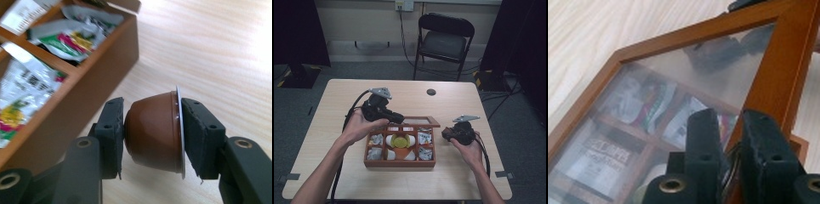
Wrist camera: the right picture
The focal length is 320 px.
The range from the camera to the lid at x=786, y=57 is 16.1 centimetres.
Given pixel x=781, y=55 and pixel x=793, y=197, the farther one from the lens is pixel x=781, y=55.
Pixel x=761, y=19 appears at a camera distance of 20.4 centimetres.
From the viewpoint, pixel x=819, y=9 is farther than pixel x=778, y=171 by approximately 9.9 centimetres.
